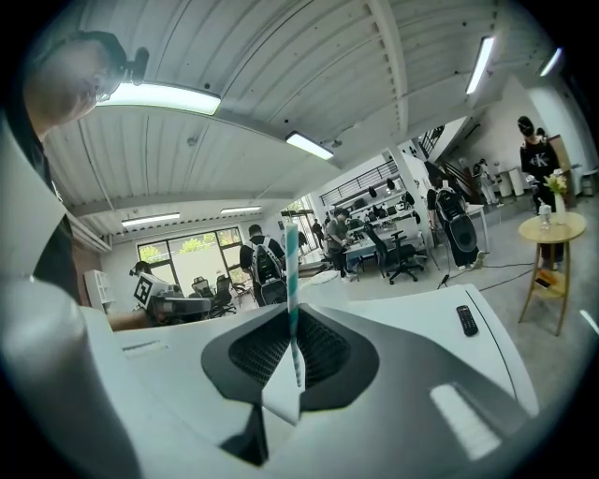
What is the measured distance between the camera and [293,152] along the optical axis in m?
2.58

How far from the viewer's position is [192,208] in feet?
10.71

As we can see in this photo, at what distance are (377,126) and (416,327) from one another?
3.46 metres

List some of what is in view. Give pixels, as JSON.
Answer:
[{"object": "straw", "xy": [291, 271]}]

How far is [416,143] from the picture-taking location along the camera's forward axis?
546.3 centimetres

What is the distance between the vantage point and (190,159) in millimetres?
1661

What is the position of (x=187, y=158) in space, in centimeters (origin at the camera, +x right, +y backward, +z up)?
(-158.7, -161.6, 114.4)

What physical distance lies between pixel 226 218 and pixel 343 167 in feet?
14.05

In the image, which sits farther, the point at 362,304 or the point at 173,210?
the point at 173,210

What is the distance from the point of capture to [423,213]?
2455mm

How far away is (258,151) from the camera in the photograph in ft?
7.13

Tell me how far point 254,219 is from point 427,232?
209.66 inches

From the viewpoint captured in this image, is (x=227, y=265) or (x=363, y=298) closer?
(x=363, y=298)

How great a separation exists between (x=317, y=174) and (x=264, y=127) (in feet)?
8.58

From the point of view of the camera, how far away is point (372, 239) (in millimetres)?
2226

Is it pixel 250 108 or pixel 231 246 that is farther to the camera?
pixel 231 246

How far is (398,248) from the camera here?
1.86 metres

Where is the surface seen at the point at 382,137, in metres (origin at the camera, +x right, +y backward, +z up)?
(2.062, -2.697, 2.405)
